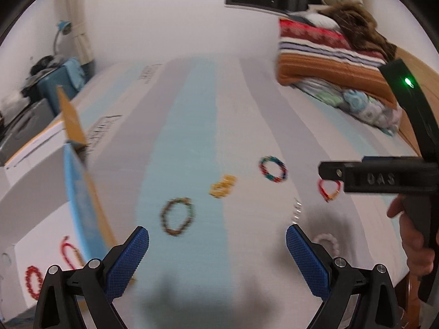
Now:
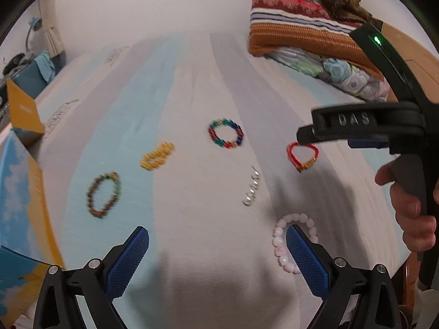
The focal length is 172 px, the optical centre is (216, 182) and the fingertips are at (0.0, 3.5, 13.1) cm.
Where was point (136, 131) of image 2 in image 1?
[197, 159]
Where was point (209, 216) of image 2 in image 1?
[268, 236]
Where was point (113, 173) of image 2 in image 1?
[186, 198]
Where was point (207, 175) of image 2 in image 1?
[264, 204]
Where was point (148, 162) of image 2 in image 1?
[216, 191]
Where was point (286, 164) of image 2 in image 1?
[318, 196]
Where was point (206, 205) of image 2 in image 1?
[265, 228]
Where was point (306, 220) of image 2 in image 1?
[332, 238]
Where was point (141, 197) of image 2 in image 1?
[214, 220]
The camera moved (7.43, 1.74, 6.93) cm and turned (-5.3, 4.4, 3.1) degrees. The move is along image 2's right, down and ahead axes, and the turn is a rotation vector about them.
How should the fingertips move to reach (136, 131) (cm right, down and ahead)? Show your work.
In image 1: (197, 159)
Lens distortion: too large to triangulate
Depth: about 27.5 cm
Right of the camera: about -14.4 cm
Down from the camera: about -9.2 cm
Offset = (right, down, depth) - fingertips = (-14.4, -9.2, 27.5) - (0.0, 3.5, 13.1) = (-14.4, -12.7, 14.4) cm
Between the fingers? no
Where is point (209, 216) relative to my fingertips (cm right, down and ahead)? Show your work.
In image 1: (268, 236)
Lens distortion: too large to triangulate
Depth: about 19.8 cm
Right of the camera: about -0.9 cm
Down from the camera: about 4.1 cm
Offset = (right, down, depth) - fingertips = (-0.9, 4.1, 19.8) - (0.0, 3.5, 13.1) = (-0.9, 0.6, 6.7) cm
Between the fingers? no
